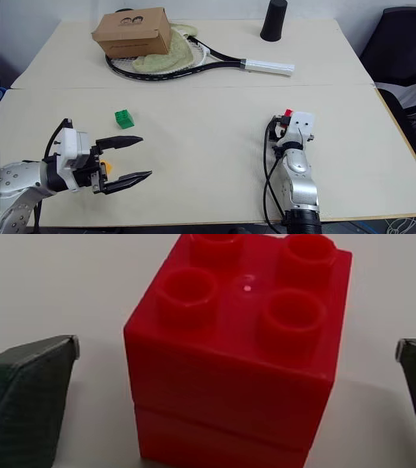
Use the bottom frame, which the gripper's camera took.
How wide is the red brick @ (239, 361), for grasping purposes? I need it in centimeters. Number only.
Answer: 3.2
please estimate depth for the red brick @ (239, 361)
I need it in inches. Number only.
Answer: 2.7
